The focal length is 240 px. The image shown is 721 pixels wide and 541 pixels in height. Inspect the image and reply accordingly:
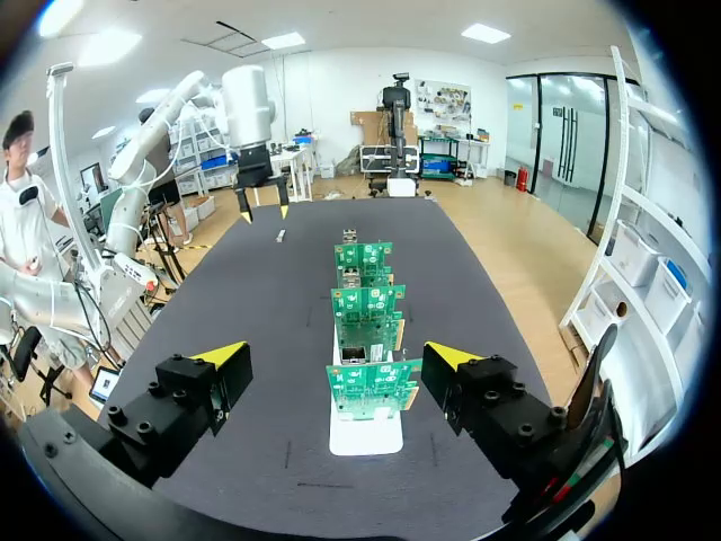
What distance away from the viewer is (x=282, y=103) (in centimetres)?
318.5

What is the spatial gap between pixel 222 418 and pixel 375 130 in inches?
147.87

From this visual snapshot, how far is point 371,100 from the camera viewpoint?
319.4cm

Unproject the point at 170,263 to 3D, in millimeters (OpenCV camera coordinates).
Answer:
(-1530, 1, 1673)

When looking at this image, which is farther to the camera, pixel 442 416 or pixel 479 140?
pixel 479 140

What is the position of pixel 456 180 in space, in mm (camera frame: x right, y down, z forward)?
(1796, -1332, 3400)

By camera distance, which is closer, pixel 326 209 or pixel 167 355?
pixel 167 355

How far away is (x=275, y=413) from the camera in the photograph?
0.780 ft

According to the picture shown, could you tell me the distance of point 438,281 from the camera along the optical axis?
427 millimetres

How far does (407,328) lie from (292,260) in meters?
0.298

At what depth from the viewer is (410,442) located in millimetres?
198

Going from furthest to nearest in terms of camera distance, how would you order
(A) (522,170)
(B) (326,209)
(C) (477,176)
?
(C) (477,176), (A) (522,170), (B) (326,209)

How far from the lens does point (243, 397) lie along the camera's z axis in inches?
10.00

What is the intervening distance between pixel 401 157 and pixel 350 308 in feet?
7.035

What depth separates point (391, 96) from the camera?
1.731 meters

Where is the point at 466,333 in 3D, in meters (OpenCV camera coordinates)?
(0.184, 0.106, 0.318)

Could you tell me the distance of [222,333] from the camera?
35.1cm

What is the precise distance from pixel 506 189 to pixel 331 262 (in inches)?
158.47

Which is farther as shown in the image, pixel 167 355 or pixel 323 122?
pixel 323 122

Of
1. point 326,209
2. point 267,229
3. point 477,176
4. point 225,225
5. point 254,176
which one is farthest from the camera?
point 477,176

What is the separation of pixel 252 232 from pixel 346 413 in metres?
0.594

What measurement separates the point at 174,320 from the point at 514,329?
0.614 metres

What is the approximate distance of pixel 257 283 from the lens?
0.461 metres
